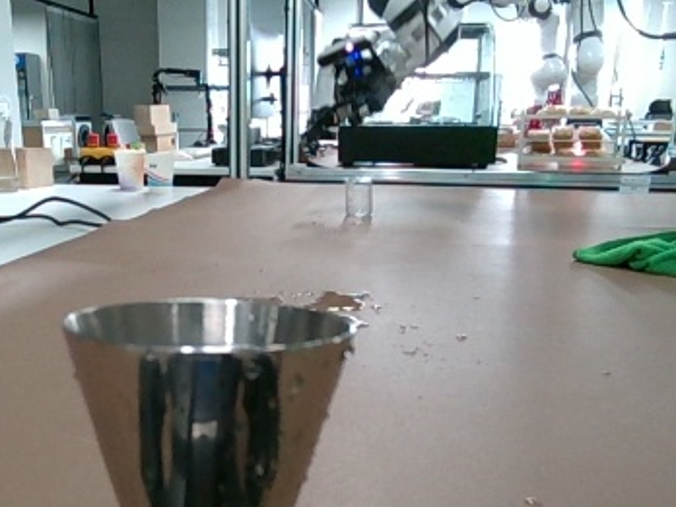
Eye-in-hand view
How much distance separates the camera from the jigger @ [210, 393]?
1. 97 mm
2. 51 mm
1
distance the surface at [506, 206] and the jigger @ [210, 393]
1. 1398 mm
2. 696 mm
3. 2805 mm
1
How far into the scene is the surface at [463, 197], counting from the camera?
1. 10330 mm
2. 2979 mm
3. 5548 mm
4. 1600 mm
4
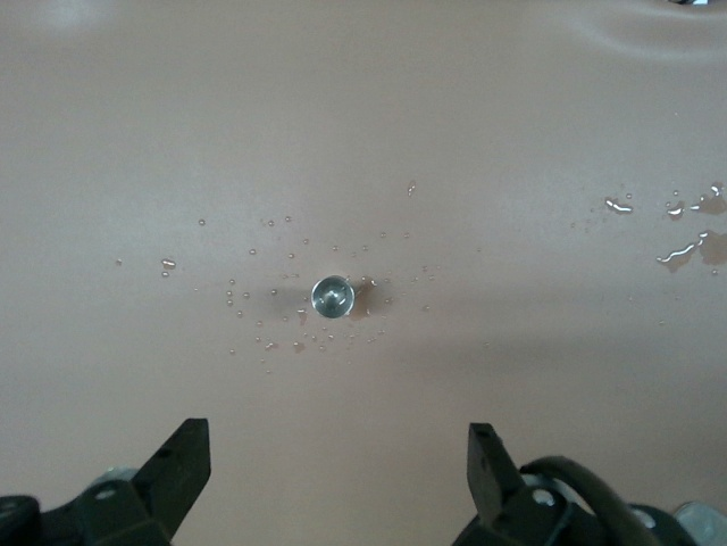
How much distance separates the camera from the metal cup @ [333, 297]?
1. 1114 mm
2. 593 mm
2
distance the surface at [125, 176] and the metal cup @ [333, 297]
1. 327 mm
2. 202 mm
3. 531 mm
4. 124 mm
1
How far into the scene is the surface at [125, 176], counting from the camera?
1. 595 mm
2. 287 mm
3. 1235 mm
1
